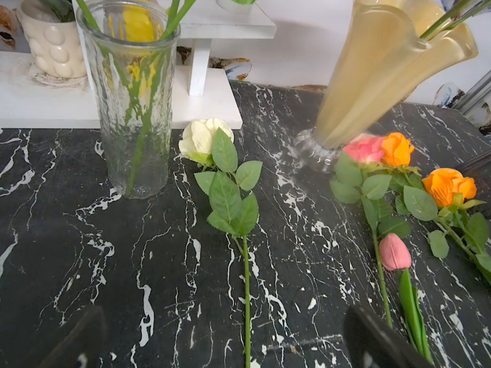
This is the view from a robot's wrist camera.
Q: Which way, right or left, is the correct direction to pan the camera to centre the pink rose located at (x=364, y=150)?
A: right
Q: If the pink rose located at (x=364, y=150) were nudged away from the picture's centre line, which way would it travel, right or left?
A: right
